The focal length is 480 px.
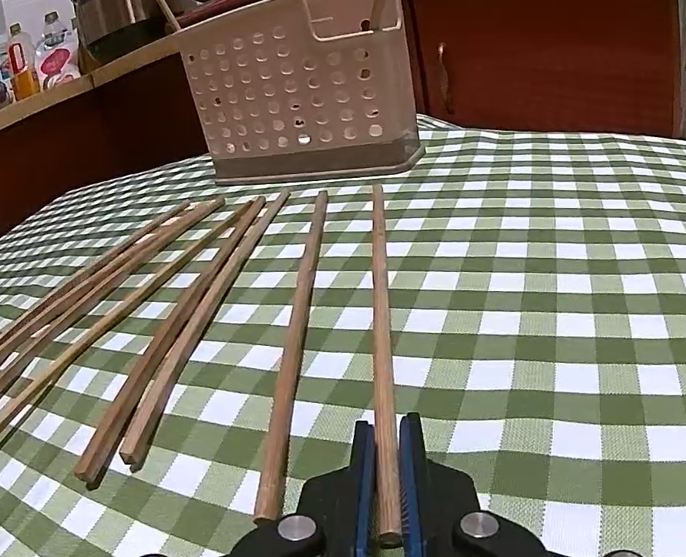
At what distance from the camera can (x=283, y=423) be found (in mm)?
143

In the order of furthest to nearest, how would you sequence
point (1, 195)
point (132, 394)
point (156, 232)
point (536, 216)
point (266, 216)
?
point (1, 195)
point (156, 232)
point (266, 216)
point (536, 216)
point (132, 394)

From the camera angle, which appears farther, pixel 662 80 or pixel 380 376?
pixel 662 80

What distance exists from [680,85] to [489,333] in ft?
1.969

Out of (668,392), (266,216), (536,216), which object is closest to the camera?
(668,392)

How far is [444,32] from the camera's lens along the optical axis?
593 mm

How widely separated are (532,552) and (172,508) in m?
0.108

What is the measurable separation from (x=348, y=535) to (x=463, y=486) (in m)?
0.026

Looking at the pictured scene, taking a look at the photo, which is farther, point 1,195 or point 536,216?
point 1,195

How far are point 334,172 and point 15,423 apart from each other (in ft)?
0.889

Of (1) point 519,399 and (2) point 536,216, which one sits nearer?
(1) point 519,399

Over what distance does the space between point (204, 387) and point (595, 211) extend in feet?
0.706

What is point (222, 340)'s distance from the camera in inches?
7.74

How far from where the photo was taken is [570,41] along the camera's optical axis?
0.526 metres

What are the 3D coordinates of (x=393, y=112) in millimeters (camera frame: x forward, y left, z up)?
(320, -34, 118)

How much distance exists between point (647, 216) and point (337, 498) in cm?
22.6

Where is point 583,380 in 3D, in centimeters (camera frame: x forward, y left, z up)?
(13.4, -7.6, -3.1)

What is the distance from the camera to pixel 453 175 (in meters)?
0.312

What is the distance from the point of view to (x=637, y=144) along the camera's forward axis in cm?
31.8

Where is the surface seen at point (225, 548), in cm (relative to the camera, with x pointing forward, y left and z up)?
(11.0, 3.3, -7.2)

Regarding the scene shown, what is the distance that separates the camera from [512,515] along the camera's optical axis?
3.91 inches

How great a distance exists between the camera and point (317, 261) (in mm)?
240

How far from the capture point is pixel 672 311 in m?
0.149
